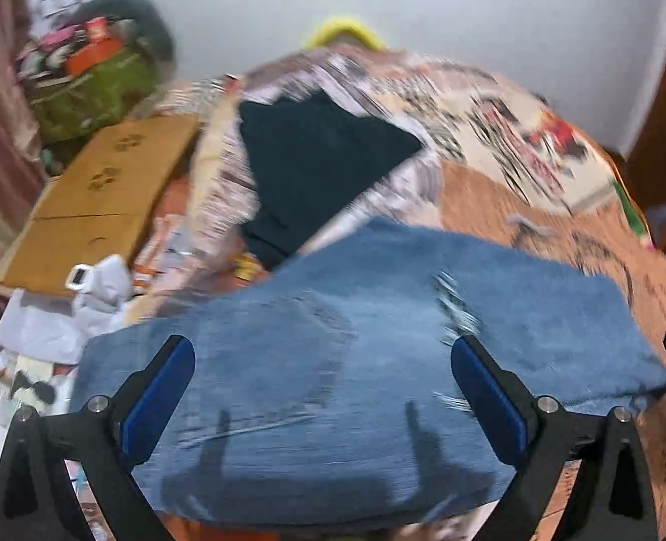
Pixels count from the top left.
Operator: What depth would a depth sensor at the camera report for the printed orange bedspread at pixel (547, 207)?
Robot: about 40.2 cm
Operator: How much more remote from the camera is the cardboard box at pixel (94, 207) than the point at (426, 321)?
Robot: about 21.5 cm
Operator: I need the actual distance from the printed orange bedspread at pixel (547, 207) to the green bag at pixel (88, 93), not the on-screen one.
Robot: about 156.2 cm
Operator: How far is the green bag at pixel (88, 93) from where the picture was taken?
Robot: about 82.5 cm
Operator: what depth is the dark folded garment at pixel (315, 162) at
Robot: about 42.6 cm
